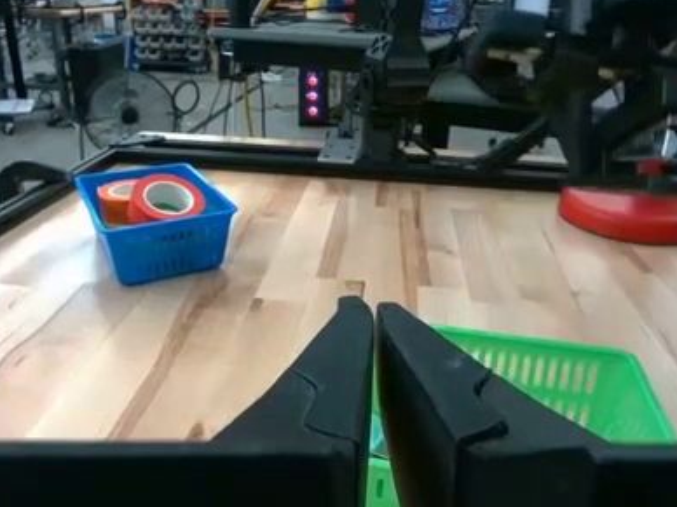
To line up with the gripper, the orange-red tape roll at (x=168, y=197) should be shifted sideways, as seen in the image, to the right.
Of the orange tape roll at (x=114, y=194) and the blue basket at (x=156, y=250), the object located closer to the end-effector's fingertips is the blue basket.
